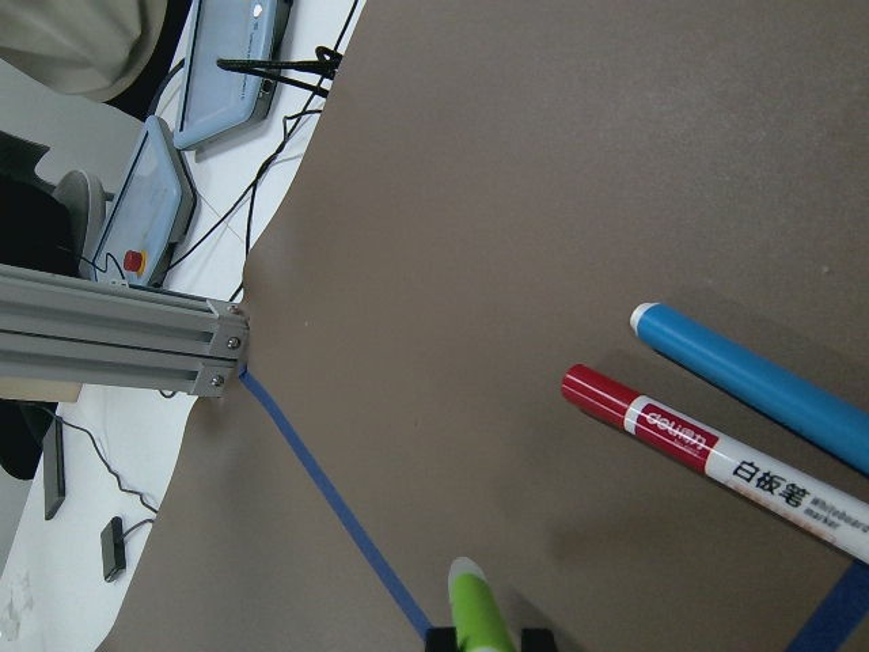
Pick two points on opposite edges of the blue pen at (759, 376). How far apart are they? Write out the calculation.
Physical size ≈ 1.5 cm
Edge pixels: (745, 401), (769, 362)
Size in the image = √((769 − 745)² + (401 − 362)²) = 46 px
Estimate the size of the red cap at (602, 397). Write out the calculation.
Physical size ≈ 2.8 cm
Edge pixels: (564, 379), (626, 409)
Size in the image = √((626 − 564)² + (409 − 379)²) = 69 px
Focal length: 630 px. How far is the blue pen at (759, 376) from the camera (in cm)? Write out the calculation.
Distance from the camera = focal length × physical size / size in the image = 630 × 1.5 / 46 = 20.5 cm
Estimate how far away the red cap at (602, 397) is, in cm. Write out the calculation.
Distance from the camera = focal length × physical size / size in the image = 630 × 2.8 / 69 = 25.6 cm
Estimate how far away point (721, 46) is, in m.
0.241
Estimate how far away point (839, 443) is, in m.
0.184
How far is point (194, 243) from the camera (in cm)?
82.9
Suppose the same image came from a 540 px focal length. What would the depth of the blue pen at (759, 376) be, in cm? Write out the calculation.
Distance from the camera = focal length × physical size / size in the image = 540 × 1.5 / 46 = 17.6 cm
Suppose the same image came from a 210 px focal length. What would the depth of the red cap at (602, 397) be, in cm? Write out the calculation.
Distance from the camera = focal length × physical size / size in the image = 210 × 2.8 / 69 = 8.5 cm
